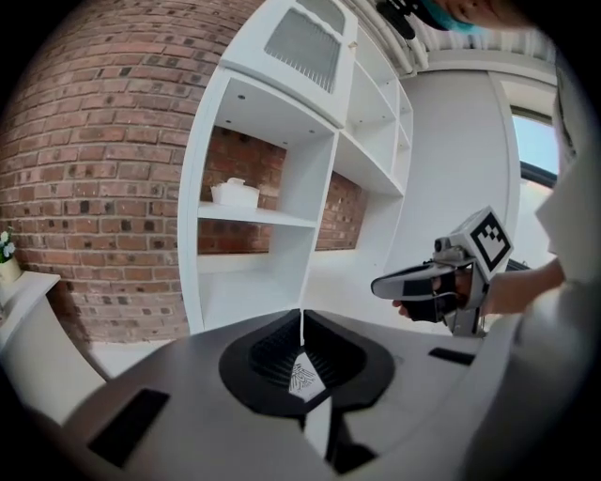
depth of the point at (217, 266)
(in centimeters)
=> 44.7 cm
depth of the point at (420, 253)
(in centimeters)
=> 69.2 cm
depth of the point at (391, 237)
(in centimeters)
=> 82.1 cm
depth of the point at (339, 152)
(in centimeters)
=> 44.1 cm
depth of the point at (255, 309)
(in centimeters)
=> 33.6 cm
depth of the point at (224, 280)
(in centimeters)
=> 42.0 cm
